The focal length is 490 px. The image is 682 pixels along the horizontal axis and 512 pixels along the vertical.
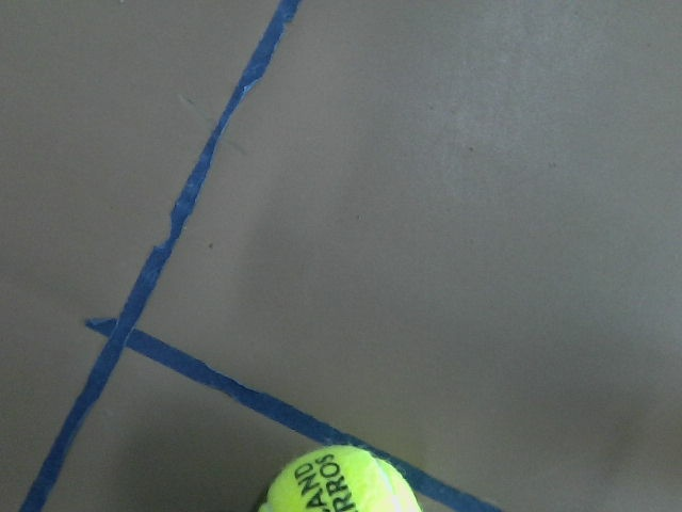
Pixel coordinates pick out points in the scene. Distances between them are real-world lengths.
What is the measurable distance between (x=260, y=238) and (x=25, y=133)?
13.7 centimetres

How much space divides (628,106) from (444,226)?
0.365 ft

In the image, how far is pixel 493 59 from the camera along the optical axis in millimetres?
252

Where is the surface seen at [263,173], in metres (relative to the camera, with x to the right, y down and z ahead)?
(-0.040, -0.041, 0.251)

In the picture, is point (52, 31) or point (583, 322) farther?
point (52, 31)

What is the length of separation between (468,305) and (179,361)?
146 millimetres

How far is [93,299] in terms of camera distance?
0.817ft

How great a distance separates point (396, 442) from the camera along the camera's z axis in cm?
23.9

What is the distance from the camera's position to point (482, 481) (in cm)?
23.6

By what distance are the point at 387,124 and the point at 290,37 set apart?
6.8 cm

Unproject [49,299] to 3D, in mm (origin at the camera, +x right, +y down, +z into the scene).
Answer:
(-149, 23, 250)

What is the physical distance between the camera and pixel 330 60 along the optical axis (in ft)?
0.837

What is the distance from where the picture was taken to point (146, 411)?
244 mm

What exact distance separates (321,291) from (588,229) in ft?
0.447

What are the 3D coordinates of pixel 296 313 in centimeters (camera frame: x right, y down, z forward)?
(-2.3, 2.9, 24.5)

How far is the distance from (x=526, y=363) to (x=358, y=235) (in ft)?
0.339

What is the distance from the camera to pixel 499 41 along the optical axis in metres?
0.253

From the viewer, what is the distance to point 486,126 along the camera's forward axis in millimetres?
250

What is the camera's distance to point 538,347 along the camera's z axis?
24.1cm
